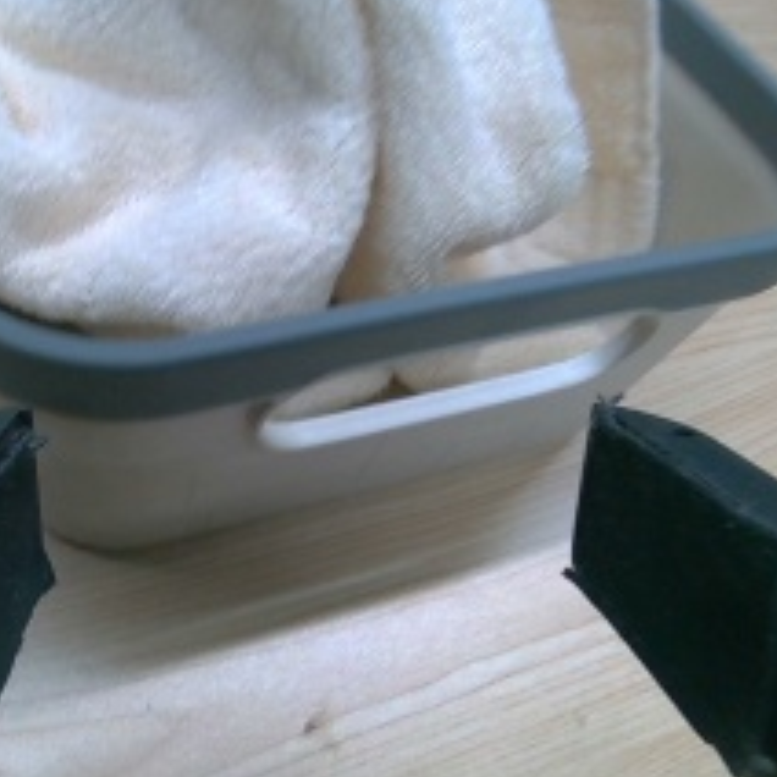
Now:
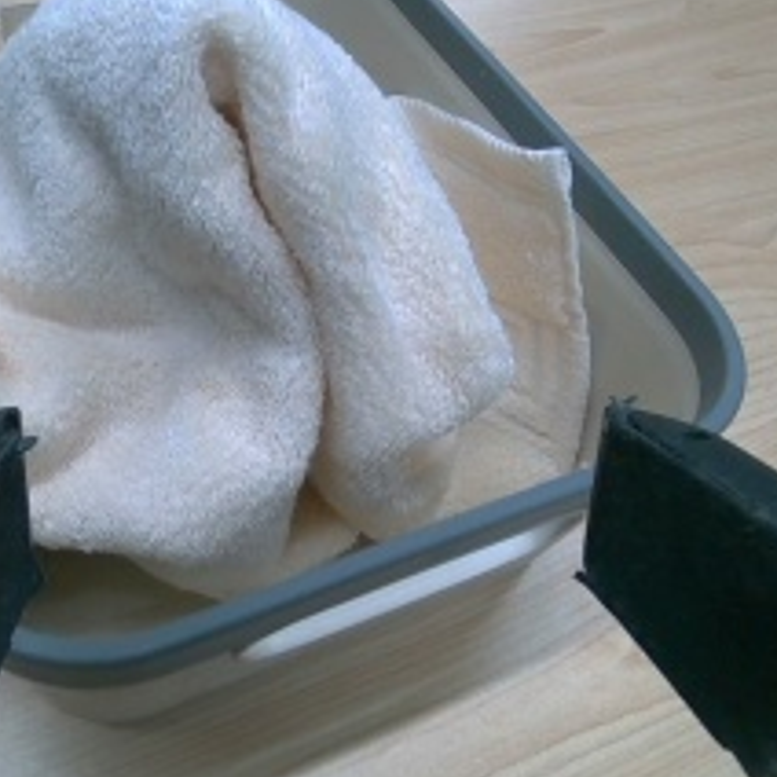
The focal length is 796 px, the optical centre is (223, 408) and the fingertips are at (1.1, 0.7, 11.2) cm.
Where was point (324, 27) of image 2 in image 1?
out of view
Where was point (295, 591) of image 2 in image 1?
[339, 319]
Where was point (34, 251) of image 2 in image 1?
out of view
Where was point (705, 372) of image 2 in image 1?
out of view
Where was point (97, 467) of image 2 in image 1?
[113, 231]
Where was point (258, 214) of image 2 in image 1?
out of view
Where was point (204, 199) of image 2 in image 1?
out of view
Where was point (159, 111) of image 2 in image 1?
out of view
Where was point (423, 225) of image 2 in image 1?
out of view
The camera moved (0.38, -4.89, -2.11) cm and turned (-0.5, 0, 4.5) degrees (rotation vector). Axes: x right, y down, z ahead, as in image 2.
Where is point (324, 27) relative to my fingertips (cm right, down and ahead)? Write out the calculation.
In image 1: out of view, so can't triangulate
Estimated depth ≈ 31.6 cm
Right of the camera ≈ 4.0 cm
Down from the camera ≈ -15.3 cm
Offset = (right, down, depth) - fingertips = (4.0, -15.3, 31.6) - (1.1, 0.7, 11.2) = (2.9, -16.0, 20.4) cm
Between the fingers? no
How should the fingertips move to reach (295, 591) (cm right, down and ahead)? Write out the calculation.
In image 1: (339, 319)
Lens distortion: small
Corrected for the turn = (339, 319) rotated by (0.5, 0, -4.5) degrees = (332, 303)
Shift in y = 303 - 591 = -288 px
Pixels from centre = 303 - 408 = -105 px
Depth = (focal length × move down - pixels from centre × move ahead) / shift = (796 × (-4.89) - (-105) × (-2.11)) / (-288) = (-3892.44 - 221.55) / (-288) = -4113.99 / (-288) = 14.3 cm
Right of the camera = (x - centre x) × depth / focal length = (295 - 223) × 14.3 / 796 = 1.3 cm
Down from the camera = (y - centre y) × depth / focal length = (591 - 408) × 14.3 / 796 = 3.3 cm
Offset = (right, down, depth) - fingertips = (1.3, 3.3, 14.3) - (1.1, 0.7, 11.2) = (0.2, 2.6, 3.1) cm
Between the fingers? no
